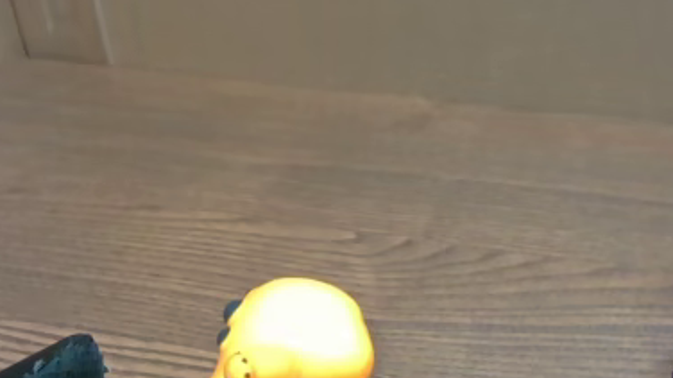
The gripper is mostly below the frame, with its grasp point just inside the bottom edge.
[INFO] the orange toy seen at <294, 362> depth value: 0.232 m
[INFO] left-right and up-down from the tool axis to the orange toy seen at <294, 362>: 0.038 m left; 0.102 m down
